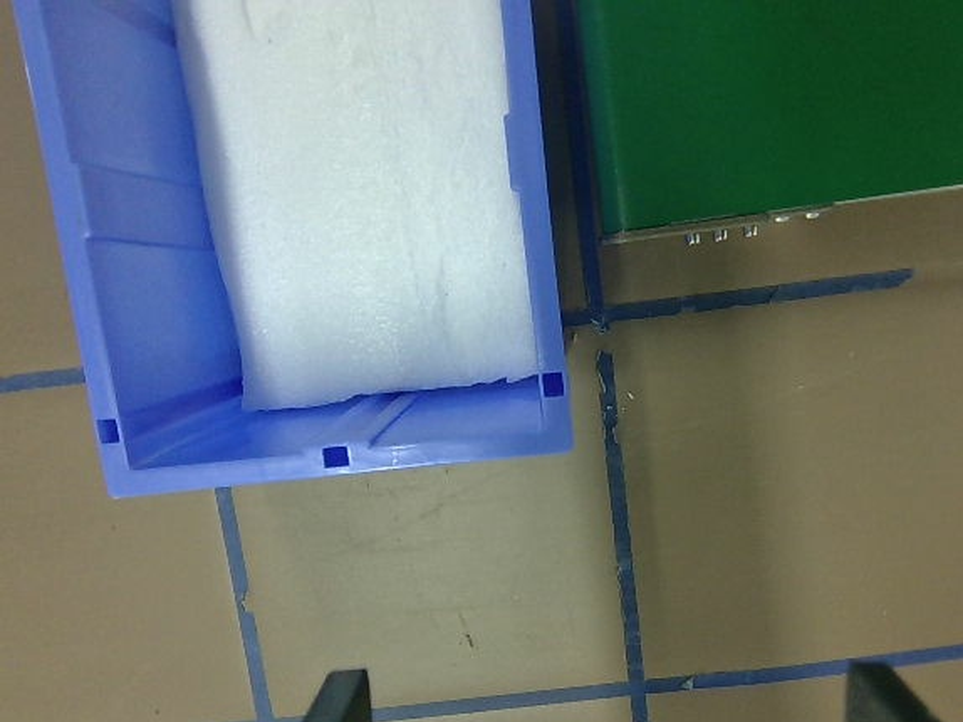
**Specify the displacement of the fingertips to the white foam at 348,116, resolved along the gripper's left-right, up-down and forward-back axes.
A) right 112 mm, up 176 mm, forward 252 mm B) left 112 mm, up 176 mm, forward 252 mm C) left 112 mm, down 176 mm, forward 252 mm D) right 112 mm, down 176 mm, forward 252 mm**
B)

